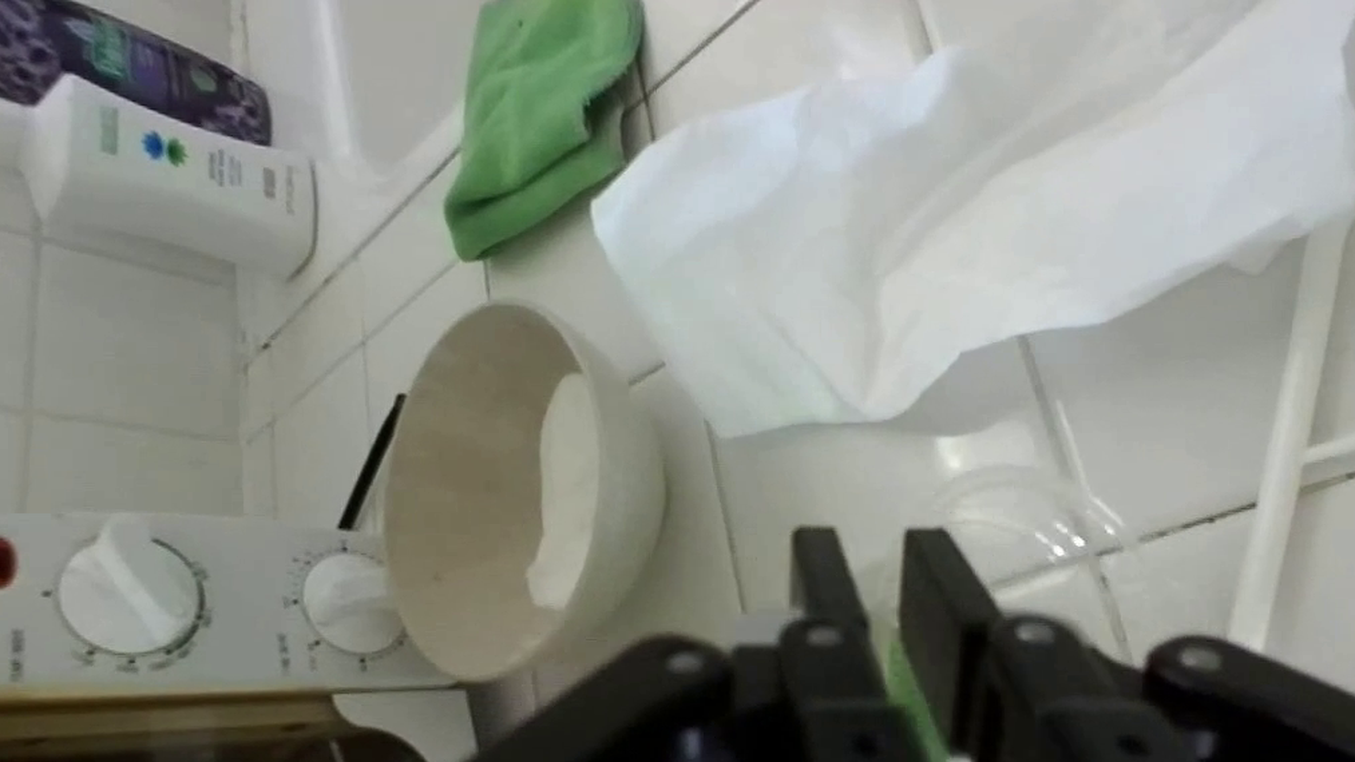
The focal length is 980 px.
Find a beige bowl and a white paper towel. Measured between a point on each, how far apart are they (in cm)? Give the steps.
Beige bowl: pixel (463, 523), depth ≈ 36.2 cm
White paper towel: pixel (868, 225), depth ≈ 28.0 cm
Difference across the image ≈ 16.2 cm
Depth difference = 36.2 − 28.0 = 8.2 cm
Total distance = √(difference across the image² + depth difference²) = √(16.2² + 8.2²) = 18.2 cm
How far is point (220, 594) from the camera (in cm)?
32.4
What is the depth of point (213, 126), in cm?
62.2
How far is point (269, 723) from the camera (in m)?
0.32
